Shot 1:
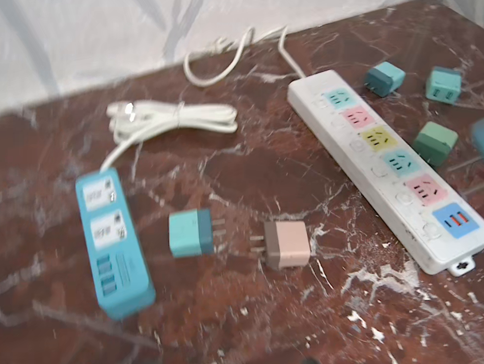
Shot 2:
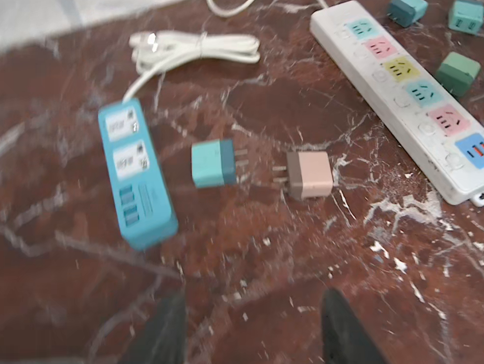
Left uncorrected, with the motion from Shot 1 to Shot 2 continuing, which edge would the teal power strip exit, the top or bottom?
top
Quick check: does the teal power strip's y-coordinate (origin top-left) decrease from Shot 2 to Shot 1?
no
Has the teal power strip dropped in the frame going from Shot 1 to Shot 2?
no
